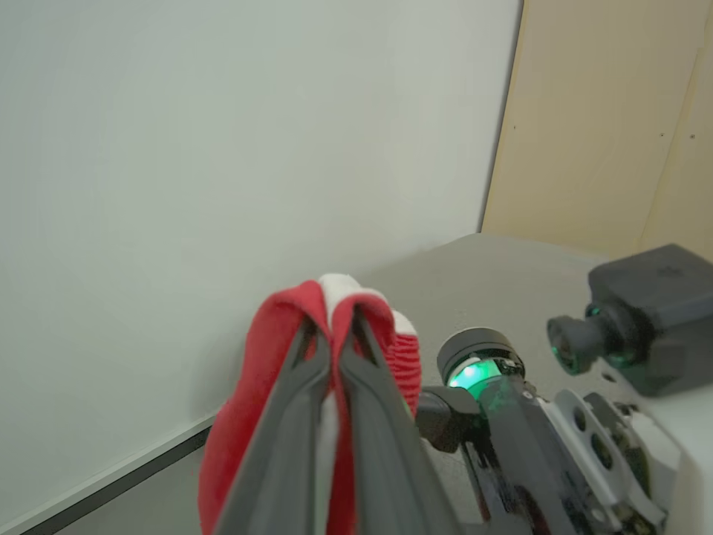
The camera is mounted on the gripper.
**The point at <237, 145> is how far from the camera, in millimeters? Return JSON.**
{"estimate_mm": 665}

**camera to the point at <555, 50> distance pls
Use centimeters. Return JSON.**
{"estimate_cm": 146.9}

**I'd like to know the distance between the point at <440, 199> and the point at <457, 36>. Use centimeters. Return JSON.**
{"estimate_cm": 52.7}

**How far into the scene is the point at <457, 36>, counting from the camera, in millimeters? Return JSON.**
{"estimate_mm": 1205}

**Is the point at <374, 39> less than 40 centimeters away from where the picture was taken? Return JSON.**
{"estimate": false}

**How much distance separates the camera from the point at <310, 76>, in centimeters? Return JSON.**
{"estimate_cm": 76.2}

